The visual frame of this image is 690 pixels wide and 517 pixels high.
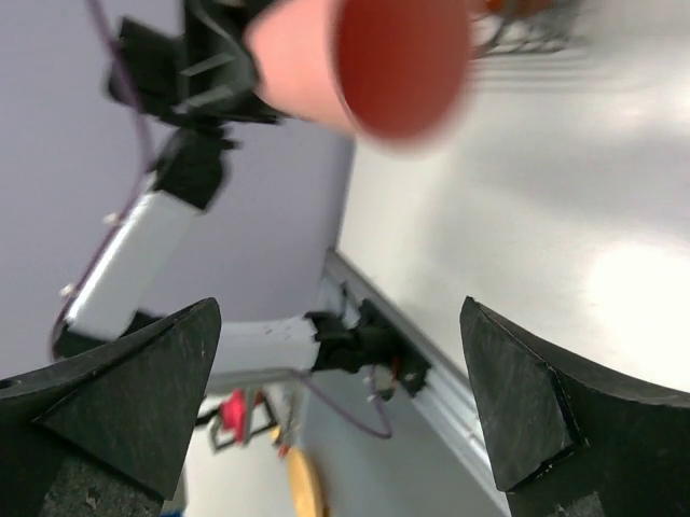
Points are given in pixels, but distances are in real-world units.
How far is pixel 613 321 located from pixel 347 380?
554 millimetres

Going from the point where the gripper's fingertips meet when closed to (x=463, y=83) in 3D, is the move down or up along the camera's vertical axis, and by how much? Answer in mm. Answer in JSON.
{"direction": "up", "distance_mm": 99}

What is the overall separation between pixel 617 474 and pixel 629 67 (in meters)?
0.411

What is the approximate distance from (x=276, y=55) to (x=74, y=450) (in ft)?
0.629

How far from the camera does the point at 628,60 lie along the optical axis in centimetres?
36.3

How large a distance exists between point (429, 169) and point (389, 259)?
16.8 centimetres

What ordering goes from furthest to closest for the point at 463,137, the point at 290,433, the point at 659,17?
1. the point at 290,433
2. the point at 463,137
3. the point at 659,17

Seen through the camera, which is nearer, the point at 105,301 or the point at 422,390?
the point at 105,301

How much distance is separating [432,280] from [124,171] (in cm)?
52.8

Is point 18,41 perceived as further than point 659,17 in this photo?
Yes

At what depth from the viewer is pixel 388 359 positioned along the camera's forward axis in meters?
0.659

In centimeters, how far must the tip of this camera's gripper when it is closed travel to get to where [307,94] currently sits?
10.4

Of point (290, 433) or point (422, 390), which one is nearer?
point (422, 390)

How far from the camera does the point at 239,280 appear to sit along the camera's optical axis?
86.0cm

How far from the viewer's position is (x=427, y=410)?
23.85 inches

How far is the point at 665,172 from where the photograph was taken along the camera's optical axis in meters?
0.337

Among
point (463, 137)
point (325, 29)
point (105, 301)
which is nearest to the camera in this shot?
point (325, 29)

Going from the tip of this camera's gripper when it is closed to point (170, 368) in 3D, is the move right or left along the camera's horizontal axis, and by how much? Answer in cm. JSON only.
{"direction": "left", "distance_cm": 4.2}

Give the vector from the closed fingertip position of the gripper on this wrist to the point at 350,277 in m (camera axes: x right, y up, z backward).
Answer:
(0.000, -0.022, -0.664)

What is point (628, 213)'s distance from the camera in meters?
0.363

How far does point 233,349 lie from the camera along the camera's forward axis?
53.7 centimetres

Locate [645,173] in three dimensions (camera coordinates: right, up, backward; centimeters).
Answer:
(24.4, 6.9, -35.0)

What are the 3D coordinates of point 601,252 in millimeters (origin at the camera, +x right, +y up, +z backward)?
(227, 3, -384)

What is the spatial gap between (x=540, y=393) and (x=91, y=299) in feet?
1.478

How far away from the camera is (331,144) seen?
2.715 ft

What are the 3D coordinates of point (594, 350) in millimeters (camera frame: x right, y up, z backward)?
(224, -88, -389)

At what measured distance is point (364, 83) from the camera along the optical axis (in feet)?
0.715
